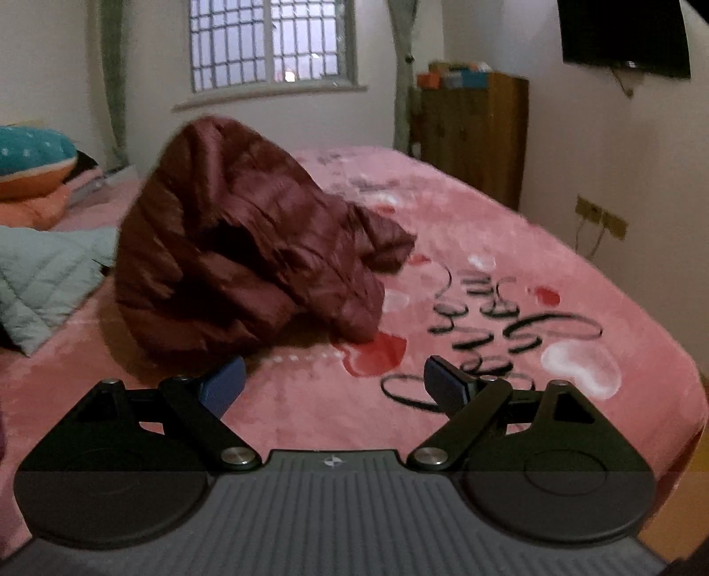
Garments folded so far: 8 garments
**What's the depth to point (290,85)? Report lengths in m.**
2.13 metres

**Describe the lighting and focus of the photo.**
The room is lit softly and a little dimly, and the picture is slightly soft but clear enough to make things out.

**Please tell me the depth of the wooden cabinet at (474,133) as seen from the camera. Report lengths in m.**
1.57 metres

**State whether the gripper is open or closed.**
It is open.

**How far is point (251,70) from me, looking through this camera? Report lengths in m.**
2.09 metres

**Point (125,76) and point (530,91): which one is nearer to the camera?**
point (530,91)

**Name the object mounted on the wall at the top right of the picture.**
It is a dark, flat screen that looks like a television.

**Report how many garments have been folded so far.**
So far, 8 garments have been folded.

